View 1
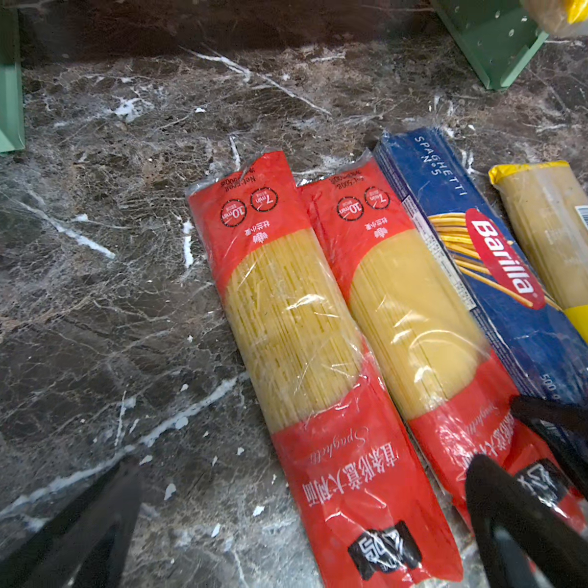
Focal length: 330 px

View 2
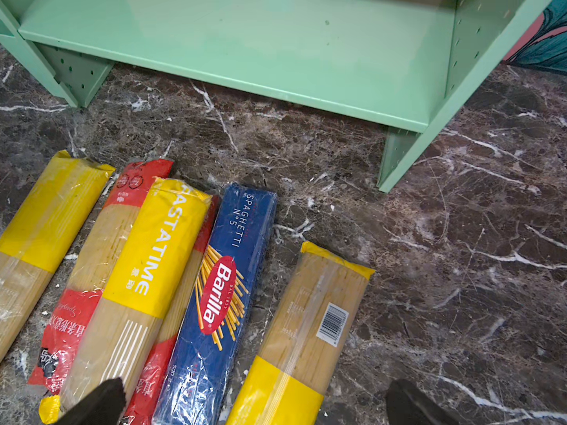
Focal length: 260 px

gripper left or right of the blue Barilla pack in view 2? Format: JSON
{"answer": "right"}
